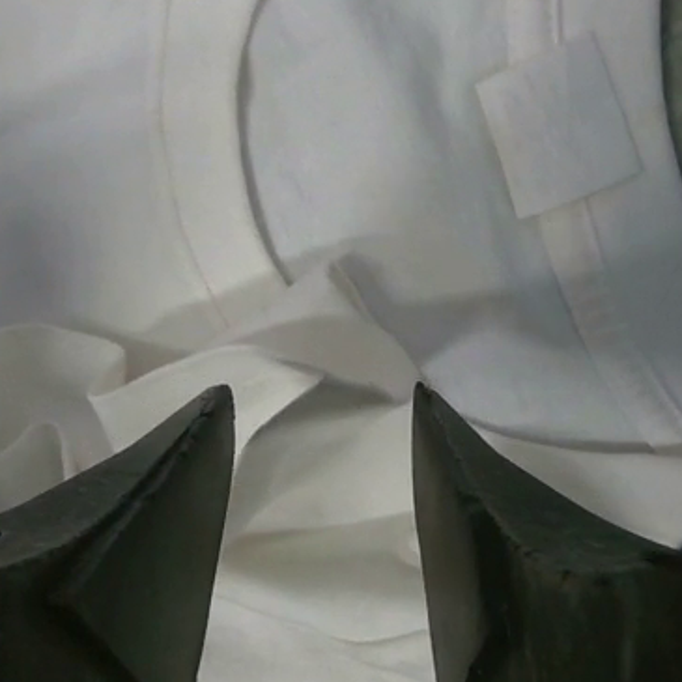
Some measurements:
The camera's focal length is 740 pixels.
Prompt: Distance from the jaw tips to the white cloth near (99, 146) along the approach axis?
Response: Approx. 7.7 cm.

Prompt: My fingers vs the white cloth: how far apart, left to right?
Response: 6.1 cm to the left.

